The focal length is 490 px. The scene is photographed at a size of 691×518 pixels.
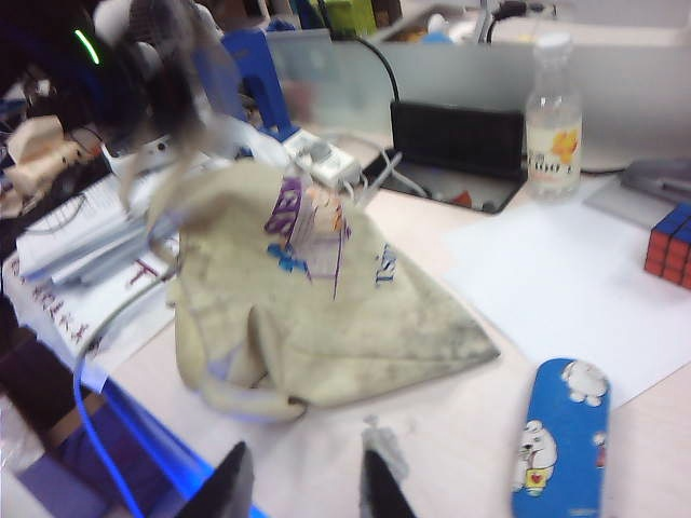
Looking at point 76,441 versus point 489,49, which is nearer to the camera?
point 489,49

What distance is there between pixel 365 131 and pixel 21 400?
85.1 cm

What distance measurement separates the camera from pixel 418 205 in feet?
2.373

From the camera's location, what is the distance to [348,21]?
41.38 inches

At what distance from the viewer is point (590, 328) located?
0.494m

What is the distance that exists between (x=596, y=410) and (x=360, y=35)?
3.024ft

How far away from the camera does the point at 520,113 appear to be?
0.681m

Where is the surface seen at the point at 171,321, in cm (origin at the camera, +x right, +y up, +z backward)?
(-24.2, -8.5, -66.0)

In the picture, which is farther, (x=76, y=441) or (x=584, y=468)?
(x=76, y=441)

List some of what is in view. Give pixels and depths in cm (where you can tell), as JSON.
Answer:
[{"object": "beige canvas bag", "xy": [324, 301], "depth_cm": 52.9}, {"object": "clear bottle", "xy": [553, 120]}, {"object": "blue glasses case", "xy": [561, 442]}]

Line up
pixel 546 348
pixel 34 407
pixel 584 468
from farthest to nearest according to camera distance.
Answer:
pixel 34 407 > pixel 546 348 > pixel 584 468

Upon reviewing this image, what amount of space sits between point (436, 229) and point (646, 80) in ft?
0.981

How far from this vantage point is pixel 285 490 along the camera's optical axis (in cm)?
44.7

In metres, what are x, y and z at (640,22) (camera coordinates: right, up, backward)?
(0.389, 0.317, -0.661)

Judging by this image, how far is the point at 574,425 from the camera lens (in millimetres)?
392

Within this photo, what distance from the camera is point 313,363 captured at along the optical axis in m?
0.519

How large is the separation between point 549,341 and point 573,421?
11.2 centimetres

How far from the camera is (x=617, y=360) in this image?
46.1cm
